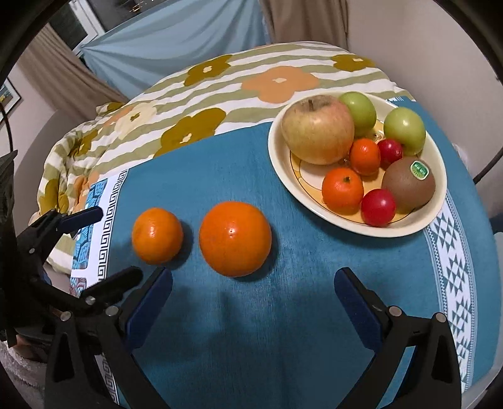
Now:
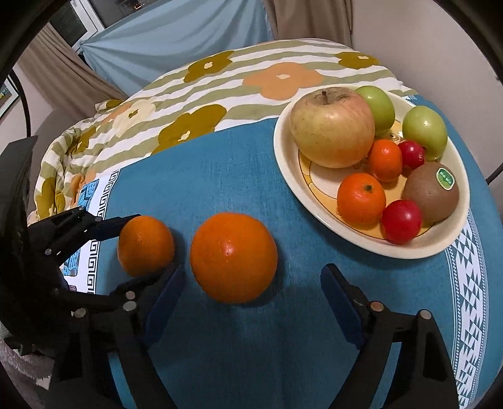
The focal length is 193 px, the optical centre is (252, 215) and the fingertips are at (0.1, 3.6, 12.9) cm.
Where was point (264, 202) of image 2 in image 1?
[261, 194]
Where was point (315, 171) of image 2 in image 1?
[304, 167]
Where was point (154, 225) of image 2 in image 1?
[165, 215]
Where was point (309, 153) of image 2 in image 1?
[298, 152]
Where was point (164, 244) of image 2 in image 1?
[174, 232]
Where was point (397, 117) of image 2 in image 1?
[379, 118]
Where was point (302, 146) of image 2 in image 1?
[291, 146]
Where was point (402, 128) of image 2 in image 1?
[383, 128]
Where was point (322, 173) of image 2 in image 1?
[310, 169]
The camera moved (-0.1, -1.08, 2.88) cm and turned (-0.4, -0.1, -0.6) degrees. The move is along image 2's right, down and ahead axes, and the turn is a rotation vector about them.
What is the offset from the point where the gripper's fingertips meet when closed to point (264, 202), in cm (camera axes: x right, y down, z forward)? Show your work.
In image 1: (261, 194)
Lens distortion: small
Corrected for the turn = (261, 194) rotated by (0.4, 0.1, 0.6) degrees = (262, 193)
Shift in y = 193 - 202 = -9 px, too small to triangulate
Depth by eye ≈ 16.9 cm
Right of the camera = (x - centre x) × depth / focal length = (264 - 252) × 16.9 / 193 = 1.1 cm
Down from the camera = (y - centre y) × depth / focal length = (202 - 215) × 16.9 / 193 = -1.1 cm
Offset = (right, down, depth) - fingertips = (1.1, -1.1, 16.9) - (0.1, 3.6, 12.9) = (1.0, -4.7, 4.0) cm
If I closed now, would that point be between the fingertips? no
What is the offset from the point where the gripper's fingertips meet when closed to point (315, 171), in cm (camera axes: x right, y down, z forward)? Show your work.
In image 1: (304, 167)
Lens distortion: small
Corrected for the turn = (304, 167) rotated by (0.4, 0.1, 0.6) degrees = (305, 166)
Shift in x = 305 - 315 = -10 px
Pixels from centre = 305 - 252 = 53 px
Depth = (focal length × move right - pixels from centre × move ahead) / shift = (193 × (-0.1) - 53 × 2.88) / (-10) = (-19.3 - 152.64) / (-10) = -171.94 / (-10) = 17.2 cm
Right of the camera ≈ 5.9 cm
Down from the camera ≈ -4.1 cm
Offset = (right, down, depth) - fingertips = (5.9, -4.1, 17.2) - (0.1, 3.6, 12.9) = (5.8, -7.7, 4.3) cm
If I closed now, would that point be between the fingertips? no
